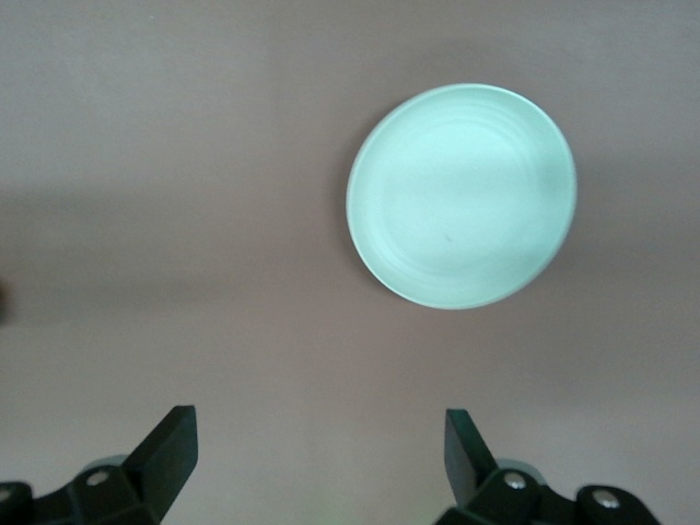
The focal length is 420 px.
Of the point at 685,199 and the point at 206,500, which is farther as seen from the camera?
the point at 206,500

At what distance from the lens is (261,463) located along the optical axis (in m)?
0.56

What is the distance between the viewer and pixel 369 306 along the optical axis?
484mm

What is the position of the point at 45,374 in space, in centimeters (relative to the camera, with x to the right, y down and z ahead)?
(-37.9, 13.6, 51.7)

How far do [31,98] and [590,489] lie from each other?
52.9 centimetres

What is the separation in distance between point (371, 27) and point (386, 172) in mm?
133

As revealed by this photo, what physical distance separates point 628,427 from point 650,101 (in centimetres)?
39.7

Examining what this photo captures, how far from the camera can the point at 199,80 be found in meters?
0.40

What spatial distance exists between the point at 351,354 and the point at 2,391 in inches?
17.29

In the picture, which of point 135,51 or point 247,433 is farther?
point 247,433

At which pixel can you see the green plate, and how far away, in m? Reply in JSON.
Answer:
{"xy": [462, 196], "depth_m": 0.437}

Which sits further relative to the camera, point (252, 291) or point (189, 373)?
point (189, 373)

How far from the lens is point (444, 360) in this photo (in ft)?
1.67

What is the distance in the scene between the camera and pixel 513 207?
44.0cm

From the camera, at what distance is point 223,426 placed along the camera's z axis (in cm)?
54.2

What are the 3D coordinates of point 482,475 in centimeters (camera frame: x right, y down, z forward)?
(3.5, 5.7, 11.2)

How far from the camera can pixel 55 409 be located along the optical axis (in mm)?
534

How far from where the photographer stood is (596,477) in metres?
0.57
